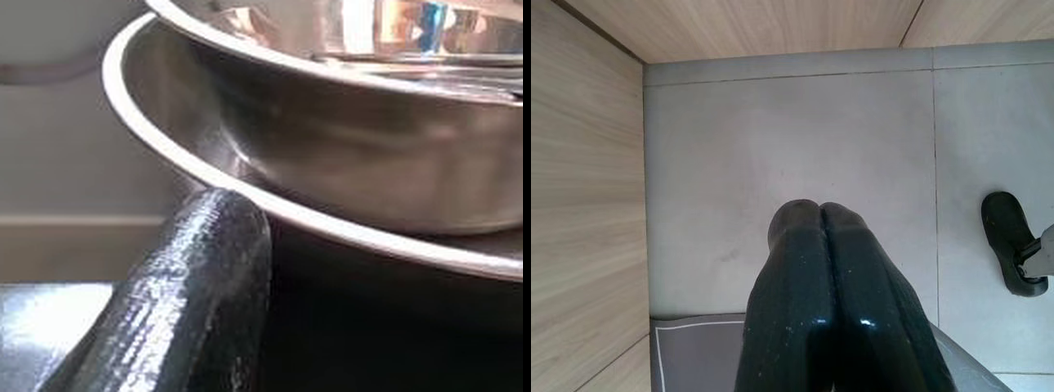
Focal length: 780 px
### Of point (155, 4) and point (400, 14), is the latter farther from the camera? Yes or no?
yes

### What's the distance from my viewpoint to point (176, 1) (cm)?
19.4 centimetres

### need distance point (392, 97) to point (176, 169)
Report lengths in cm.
4.2 centimetres

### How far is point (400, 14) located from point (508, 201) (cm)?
9.1 centimetres

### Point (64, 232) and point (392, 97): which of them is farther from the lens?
point (64, 232)

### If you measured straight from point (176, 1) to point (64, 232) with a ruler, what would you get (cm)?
44.0 centimetres

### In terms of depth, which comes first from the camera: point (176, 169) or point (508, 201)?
point (176, 169)

